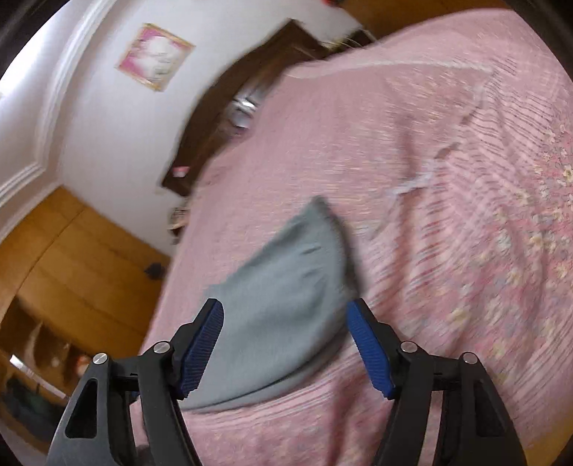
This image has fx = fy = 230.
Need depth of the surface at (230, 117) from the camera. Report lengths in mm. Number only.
1939
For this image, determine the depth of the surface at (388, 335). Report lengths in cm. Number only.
8.0
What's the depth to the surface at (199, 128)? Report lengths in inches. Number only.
78.1
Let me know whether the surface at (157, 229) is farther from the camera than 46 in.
yep
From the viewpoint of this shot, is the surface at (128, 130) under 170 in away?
yep
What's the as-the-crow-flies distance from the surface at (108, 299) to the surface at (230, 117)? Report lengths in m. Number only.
2.321
